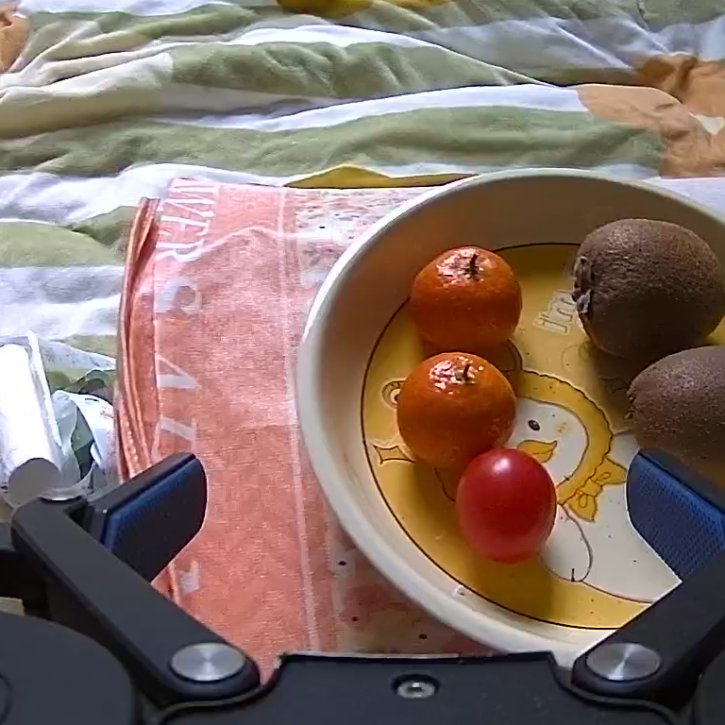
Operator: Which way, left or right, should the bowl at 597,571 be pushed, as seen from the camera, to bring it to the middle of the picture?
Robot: left
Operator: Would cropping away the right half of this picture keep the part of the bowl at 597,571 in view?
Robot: no
